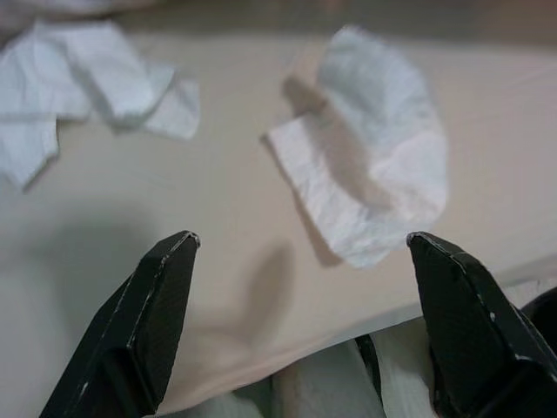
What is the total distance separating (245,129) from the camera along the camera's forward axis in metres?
0.217

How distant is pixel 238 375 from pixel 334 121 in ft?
0.513

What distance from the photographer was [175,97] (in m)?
0.218

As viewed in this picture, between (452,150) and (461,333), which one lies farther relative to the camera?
(452,150)

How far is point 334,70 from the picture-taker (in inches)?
7.81

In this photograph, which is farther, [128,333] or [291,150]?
[291,150]

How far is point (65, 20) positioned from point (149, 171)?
99 mm

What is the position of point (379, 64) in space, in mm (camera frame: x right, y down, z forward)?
(52, -74, 184)

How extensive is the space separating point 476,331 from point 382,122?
14.3 centimetres

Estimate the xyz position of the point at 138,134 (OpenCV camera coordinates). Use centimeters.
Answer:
(-8.7, -4.4, 21.9)

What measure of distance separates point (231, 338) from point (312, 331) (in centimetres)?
4.5

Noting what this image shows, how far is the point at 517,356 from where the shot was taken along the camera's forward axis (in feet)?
0.206

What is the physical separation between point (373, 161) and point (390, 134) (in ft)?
0.058

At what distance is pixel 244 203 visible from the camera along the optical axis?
20.9 cm

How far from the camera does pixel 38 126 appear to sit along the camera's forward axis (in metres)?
0.215

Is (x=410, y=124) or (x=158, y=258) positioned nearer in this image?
(x=158, y=258)

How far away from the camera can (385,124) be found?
0.196 metres

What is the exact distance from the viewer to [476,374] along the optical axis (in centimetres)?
7.2

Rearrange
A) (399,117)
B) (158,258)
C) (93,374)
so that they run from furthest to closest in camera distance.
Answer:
(399,117) → (158,258) → (93,374)

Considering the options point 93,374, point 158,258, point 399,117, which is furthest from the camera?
point 399,117

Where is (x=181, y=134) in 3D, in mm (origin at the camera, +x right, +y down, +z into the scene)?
(-61, -44, 219)

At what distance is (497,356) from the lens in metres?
0.067

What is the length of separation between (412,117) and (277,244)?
103mm
